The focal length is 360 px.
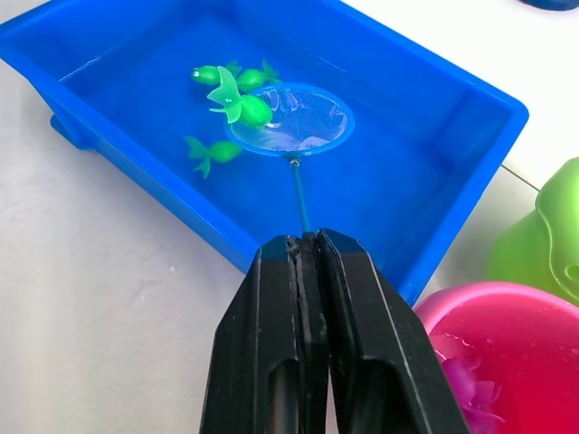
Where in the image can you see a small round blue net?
(289, 120)

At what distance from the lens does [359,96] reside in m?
0.274

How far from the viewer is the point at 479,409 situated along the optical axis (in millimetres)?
184

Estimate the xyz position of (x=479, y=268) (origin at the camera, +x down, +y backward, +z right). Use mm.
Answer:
(37, -235, 126)

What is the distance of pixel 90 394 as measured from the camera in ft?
0.626

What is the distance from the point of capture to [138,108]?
26.5cm

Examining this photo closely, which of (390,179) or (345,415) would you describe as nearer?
(345,415)

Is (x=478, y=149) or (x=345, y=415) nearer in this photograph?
(x=345, y=415)

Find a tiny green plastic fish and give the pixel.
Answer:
(239,104)

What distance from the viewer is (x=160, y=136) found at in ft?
0.838

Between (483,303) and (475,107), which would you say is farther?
(475,107)

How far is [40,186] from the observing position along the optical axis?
243 mm

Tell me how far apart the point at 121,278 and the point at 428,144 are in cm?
23.4

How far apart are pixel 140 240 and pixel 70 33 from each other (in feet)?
0.488

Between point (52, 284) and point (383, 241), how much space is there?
0.211m

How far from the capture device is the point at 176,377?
0.646 feet

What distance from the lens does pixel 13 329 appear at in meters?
0.206

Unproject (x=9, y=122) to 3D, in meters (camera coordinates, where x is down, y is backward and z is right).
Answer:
(-0.069, -0.263, -0.211)

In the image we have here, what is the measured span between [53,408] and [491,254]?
27.5 cm
